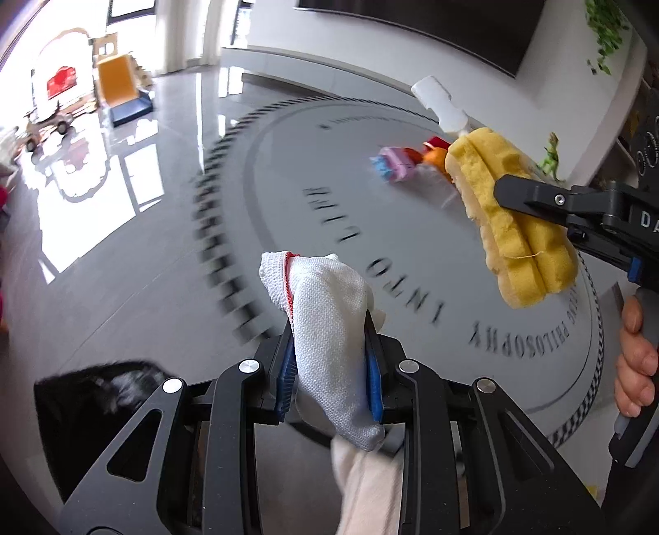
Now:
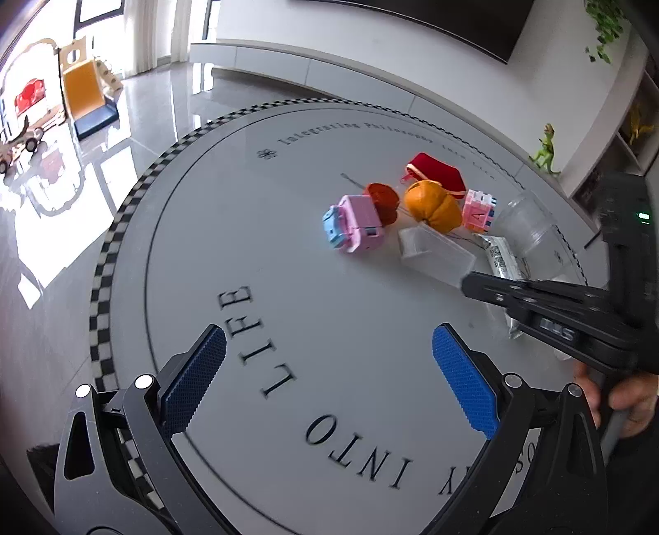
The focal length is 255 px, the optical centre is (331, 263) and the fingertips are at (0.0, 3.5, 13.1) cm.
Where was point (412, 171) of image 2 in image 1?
[428, 147]
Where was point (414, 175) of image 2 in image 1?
[429, 149]
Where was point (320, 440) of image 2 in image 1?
[378, 273]
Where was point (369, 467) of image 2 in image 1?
[415, 300]
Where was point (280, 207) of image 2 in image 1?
[341, 155]
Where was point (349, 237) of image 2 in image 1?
[395, 171]
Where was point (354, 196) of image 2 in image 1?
[395, 147]
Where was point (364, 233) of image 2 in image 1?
[406, 167]
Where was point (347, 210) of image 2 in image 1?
[389, 156]
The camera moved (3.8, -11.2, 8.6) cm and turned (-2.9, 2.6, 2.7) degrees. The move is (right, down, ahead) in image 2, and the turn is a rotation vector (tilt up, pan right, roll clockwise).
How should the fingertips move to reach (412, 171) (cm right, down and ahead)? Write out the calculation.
Match in image 1: (428, 147)
Lens distortion: too large to triangulate
Depth ≈ 29.7 cm
Right of the camera ≈ 10.3 cm
Down from the camera ≈ -11.7 cm
From the fingertips = (right, down, depth) - fingertips = (10.3, -11.7, 29.7) - (0.0, 3.5, 13.1) = (10.3, -15.2, 16.6) cm
Would the fingertips close on that exact spot? no
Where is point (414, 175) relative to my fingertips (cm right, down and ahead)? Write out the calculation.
Match in image 1: (429, 149)
Lens distortion: too large to triangulate
Depth ≈ 29.8 cm
Right of the camera ≈ 10.6 cm
Down from the camera ≈ -11.1 cm
From the fingertips = (right, down, depth) - fingertips = (10.6, -11.1, 29.8) - (0.0, 3.5, 13.1) = (10.6, -14.6, 16.7) cm
Would the fingertips close on that exact spot? no
